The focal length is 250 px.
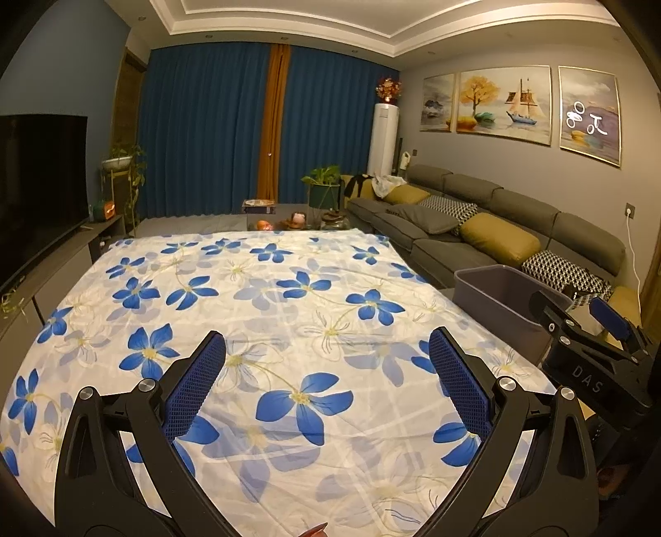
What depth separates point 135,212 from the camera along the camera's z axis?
1.82 m

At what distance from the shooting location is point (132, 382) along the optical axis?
19.5 centimetres

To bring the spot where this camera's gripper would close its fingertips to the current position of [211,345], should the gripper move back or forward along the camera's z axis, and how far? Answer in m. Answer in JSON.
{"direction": "back", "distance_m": 0.038}

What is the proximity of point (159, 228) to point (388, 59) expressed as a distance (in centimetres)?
362.9

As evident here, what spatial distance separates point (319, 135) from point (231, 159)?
116.8 cm

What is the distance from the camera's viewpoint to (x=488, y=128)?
1801mm

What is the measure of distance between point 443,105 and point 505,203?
1503 millimetres

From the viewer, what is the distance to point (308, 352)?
0.973 ft

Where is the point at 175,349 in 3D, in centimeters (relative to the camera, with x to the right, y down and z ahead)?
(-19.1, 10.8, 26.1)

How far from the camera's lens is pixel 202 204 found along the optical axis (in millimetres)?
2860

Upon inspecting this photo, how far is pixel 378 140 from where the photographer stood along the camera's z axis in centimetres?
304.8

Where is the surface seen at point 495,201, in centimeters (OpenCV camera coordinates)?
(138.6, -51.2, 170.5)

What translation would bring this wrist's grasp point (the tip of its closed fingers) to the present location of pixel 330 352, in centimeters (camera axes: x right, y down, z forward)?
(0.4, 7.6, 17.2)

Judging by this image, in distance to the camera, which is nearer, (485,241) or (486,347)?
(486,347)

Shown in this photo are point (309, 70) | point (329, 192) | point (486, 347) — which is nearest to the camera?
point (486, 347)

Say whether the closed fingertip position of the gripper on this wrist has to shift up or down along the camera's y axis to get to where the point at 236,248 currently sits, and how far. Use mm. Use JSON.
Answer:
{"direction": "up", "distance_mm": 70}

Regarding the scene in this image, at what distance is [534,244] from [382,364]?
5.433ft

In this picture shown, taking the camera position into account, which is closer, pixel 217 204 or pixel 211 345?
pixel 211 345

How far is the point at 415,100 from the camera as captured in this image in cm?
271.8

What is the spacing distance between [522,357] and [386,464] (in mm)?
274

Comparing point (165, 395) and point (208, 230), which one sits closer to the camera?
point (165, 395)

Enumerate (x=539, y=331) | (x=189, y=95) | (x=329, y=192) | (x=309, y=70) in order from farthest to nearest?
(x=309, y=70)
(x=189, y=95)
(x=329, y=192)
(x=539, y=331)

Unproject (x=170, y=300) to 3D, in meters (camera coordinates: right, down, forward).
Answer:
(-0.253, 0.060, 0.345)

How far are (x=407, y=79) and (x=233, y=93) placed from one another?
7.833 ft

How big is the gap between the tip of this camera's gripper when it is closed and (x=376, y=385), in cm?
17.3

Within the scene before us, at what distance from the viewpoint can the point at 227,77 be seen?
228.8 centimetres

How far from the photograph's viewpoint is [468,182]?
2.00 metres
